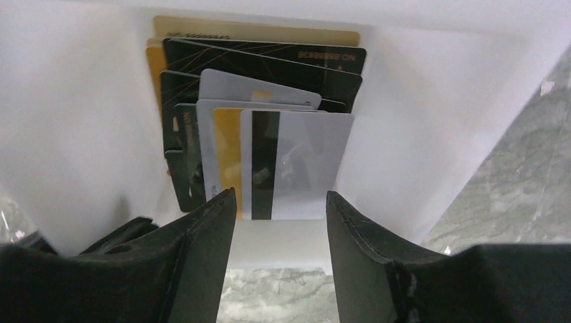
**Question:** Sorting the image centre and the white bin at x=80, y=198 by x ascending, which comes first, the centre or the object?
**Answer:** the object

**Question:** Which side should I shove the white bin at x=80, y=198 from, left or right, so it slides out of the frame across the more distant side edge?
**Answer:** left

